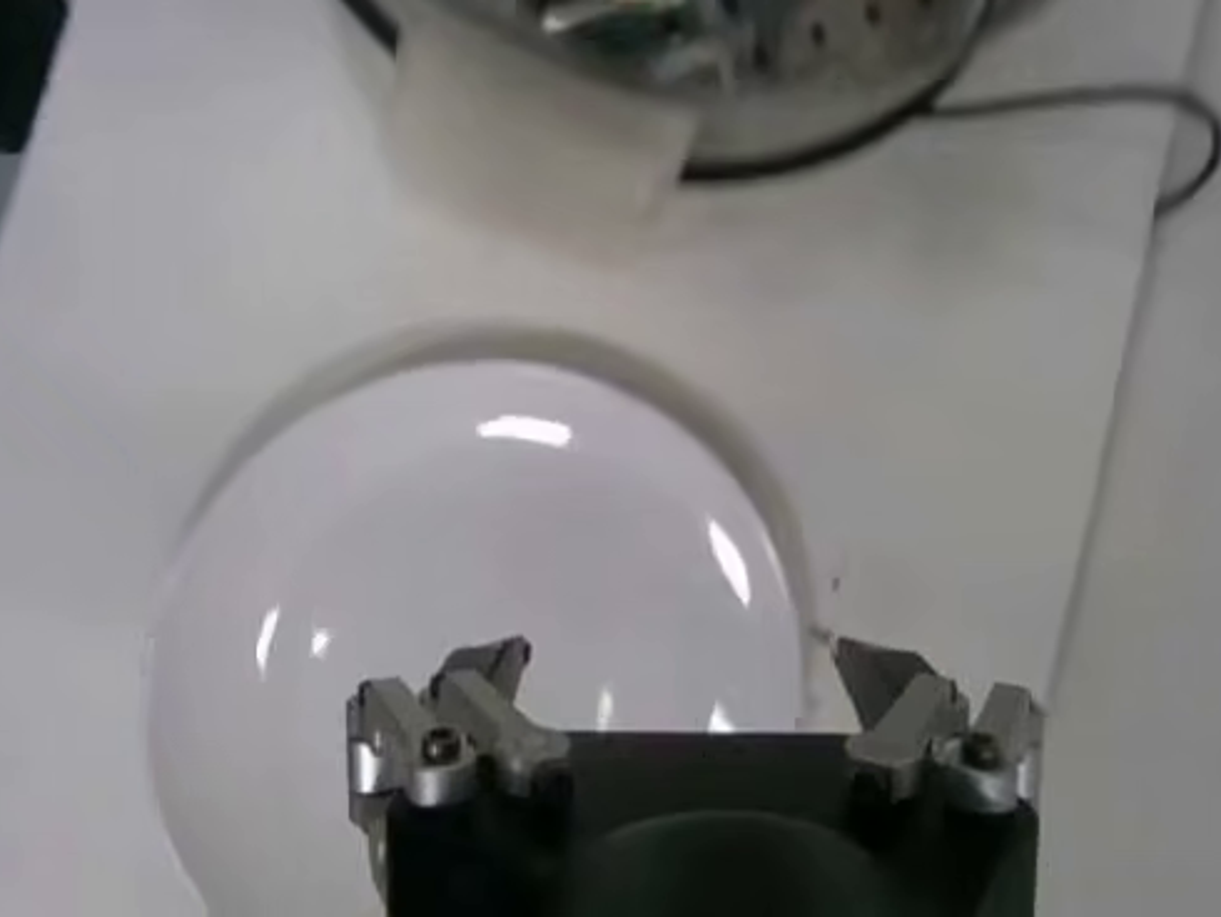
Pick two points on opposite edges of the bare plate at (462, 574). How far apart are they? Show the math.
Physical size ≈ 29.9 cm
Edge pixels: (149, 731), (740, 492)
Apparent size = √((740 − 149)² + (731 − 492)²) = 637 px
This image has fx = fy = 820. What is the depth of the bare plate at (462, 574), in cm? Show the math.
Depth = focal length × physical size / apparent size = 820 × 29.9 / 637 = 38.5 cm
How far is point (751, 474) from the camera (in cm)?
44.6
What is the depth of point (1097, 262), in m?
0.490
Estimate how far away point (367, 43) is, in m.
0.411
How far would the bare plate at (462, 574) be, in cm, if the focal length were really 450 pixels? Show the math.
Depth = focal length × physical size / apparent size = 450 × 29.9 / 637 = 21.1 cm
